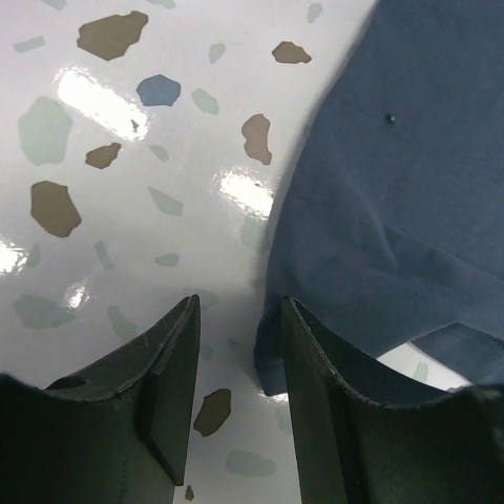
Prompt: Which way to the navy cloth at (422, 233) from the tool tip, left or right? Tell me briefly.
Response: The navy cloth is positioned to the gripper's right.

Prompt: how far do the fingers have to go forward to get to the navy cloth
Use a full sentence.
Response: Along the tool axis, the navy cloth sits beyond the tool tip by 3.8 centimetres.

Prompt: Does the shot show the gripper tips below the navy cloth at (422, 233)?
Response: Yes.

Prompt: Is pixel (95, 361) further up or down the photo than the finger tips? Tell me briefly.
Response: In the photo, pixel (95, 361) appears further down.

